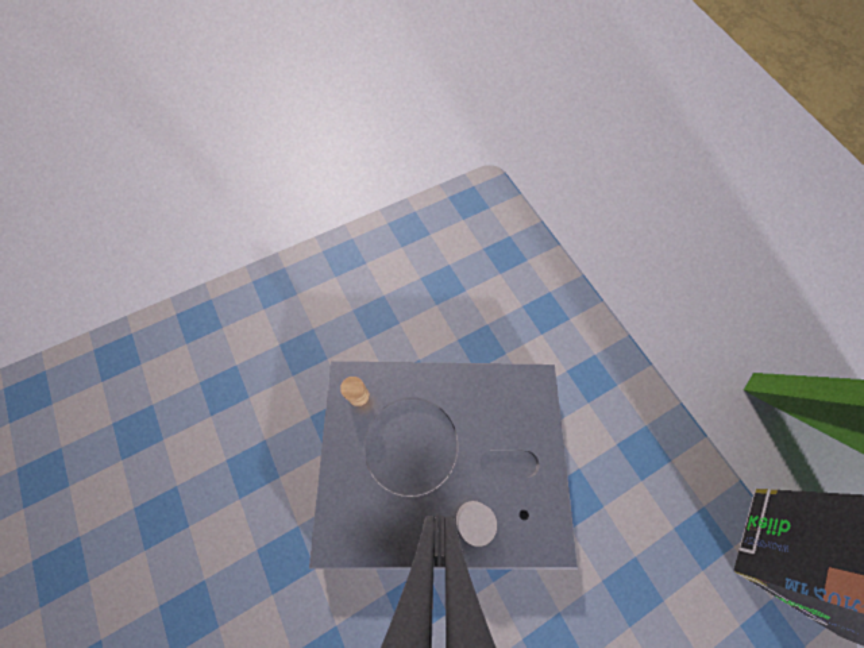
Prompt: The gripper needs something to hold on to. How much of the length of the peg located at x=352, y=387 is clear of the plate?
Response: ~2.2 centimeters

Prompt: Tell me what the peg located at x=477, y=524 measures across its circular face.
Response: ~1.9 centimeters

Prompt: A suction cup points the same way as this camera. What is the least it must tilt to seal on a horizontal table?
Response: ~21°

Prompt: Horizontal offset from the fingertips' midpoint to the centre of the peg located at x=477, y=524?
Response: ~2.2 centimeters

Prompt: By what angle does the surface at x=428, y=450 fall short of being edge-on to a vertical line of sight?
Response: ~90°

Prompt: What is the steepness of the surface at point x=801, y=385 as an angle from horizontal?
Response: ~90°

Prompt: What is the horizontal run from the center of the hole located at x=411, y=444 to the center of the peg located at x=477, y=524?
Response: ~5.1 centimeters

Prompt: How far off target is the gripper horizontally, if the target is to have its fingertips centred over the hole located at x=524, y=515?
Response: ~4.8 centimeters

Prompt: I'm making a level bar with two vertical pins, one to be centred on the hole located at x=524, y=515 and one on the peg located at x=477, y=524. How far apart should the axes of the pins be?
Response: ~2.7 centimeters

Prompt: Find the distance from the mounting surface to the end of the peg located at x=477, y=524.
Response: ~1.5 centimeters

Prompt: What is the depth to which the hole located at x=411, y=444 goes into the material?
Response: ~0.7 centimeters

